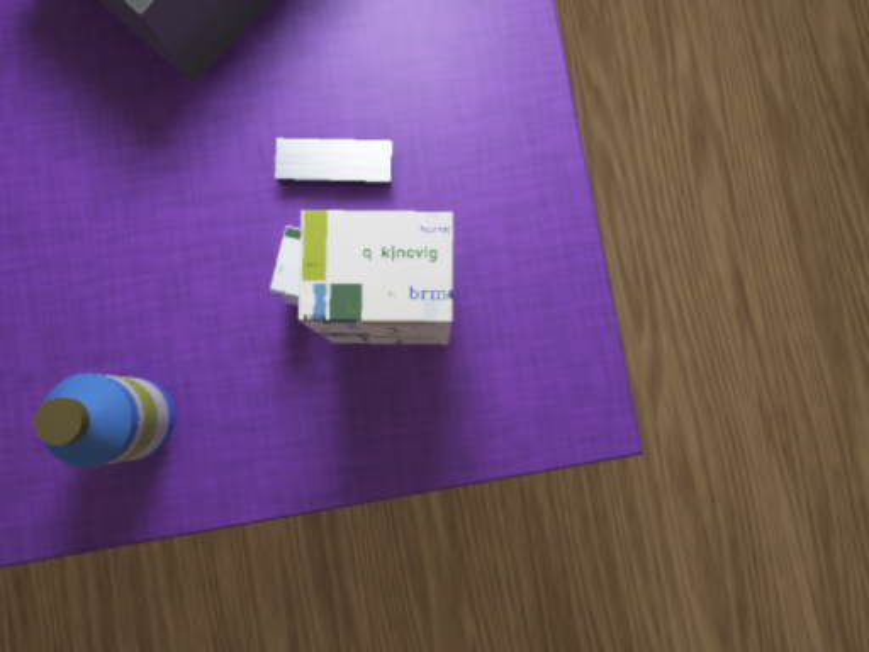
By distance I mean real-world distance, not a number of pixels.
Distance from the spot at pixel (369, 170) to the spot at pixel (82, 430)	28.7 centimeters
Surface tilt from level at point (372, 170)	1°
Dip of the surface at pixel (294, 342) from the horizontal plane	0°
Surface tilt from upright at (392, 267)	90°
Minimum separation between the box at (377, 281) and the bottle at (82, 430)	13.6 centimeters
